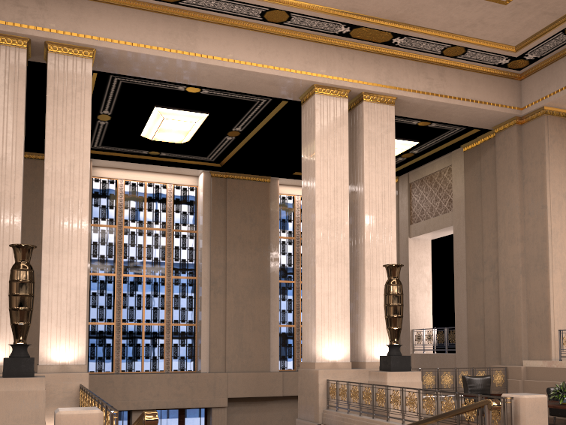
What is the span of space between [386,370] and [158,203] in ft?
33.0

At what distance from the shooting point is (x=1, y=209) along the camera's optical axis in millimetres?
10601

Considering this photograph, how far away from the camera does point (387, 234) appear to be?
13.0m

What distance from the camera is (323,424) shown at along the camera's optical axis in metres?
11.3

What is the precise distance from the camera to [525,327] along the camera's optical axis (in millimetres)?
13733

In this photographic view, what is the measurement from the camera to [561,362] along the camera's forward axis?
12425 millimetres

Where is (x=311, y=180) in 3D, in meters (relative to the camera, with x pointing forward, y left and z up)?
(12.84, -0.54, 0.60)

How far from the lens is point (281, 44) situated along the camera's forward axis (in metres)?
12.7

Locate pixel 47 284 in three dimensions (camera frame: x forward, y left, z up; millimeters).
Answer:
(10599, 3758, -1161)

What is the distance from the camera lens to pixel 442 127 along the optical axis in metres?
15.8

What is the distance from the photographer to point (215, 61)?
12.2 meters

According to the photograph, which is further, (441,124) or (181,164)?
(181,164)

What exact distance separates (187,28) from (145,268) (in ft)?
27.0

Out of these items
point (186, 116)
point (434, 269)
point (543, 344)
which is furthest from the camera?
point (434, 269)

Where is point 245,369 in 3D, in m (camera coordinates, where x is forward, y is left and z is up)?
(18.26, 1.07, -4.39)

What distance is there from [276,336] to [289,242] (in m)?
2.99

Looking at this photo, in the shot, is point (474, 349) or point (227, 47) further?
point (474, 349)

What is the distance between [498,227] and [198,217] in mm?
8526

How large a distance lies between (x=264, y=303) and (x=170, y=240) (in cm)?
322

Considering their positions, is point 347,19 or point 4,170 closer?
point 4,170

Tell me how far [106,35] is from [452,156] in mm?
9207

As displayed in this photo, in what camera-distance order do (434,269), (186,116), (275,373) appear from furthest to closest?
(434,269)
(275,373)
(186,116)

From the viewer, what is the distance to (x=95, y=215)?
18.3 meters
